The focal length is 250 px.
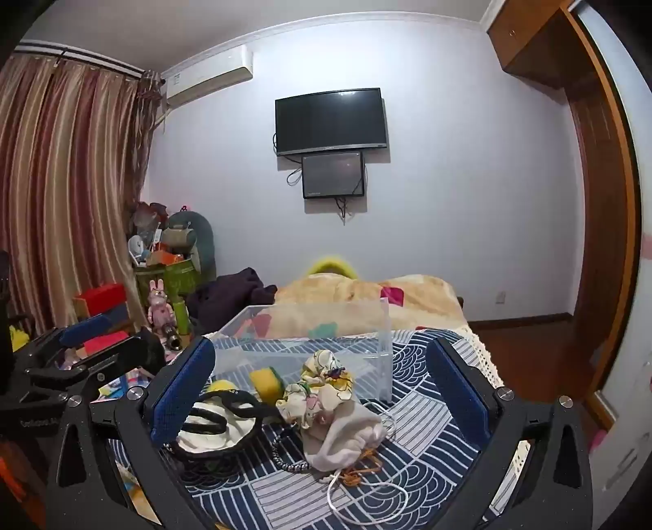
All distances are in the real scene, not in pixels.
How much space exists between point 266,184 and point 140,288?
1.216m

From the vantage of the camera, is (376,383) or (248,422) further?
(376,383)

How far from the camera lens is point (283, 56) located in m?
1.411

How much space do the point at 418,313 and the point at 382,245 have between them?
36.64 inches

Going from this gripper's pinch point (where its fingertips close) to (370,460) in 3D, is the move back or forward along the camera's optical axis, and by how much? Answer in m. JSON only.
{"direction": "forward", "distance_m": 0.059}

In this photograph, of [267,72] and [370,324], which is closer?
[370,324]

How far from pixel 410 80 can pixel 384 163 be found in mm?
688

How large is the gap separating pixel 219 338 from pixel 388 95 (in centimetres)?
175.4

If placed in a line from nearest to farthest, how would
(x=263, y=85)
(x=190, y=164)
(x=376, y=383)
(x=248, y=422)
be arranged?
(x=248, y=422)
(x=376, y=383)
(x=263, y=85)
(x=190, y=164)

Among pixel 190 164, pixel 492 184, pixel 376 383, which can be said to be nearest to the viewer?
pixel 376 383

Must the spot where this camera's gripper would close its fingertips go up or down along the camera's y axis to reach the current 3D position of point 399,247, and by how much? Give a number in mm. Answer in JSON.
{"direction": "up", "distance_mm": 188}

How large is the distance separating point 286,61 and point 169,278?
1801 mm

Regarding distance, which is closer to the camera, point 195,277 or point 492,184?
point 492,184

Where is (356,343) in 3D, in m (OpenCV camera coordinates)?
(0.064, 0.123, 0.412)

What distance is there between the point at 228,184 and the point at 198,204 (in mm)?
321

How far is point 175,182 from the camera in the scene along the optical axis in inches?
71.30

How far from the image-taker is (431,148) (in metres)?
1.399

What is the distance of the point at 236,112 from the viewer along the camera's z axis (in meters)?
1.587

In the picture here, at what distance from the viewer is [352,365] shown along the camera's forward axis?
0.865 feet

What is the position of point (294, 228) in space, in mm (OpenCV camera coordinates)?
(-169, -292, 1712)

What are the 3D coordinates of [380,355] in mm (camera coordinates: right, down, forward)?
(66, 90, 252)

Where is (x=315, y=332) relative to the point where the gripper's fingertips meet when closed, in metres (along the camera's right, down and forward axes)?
(-0.007, 0.074, 0.315)

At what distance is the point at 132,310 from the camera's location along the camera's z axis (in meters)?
1.487

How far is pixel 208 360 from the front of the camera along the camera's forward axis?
0.100 m

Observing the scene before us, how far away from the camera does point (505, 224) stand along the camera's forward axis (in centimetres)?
139.5

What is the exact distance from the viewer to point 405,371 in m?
0.314

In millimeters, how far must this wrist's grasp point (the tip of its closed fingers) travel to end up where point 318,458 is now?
128
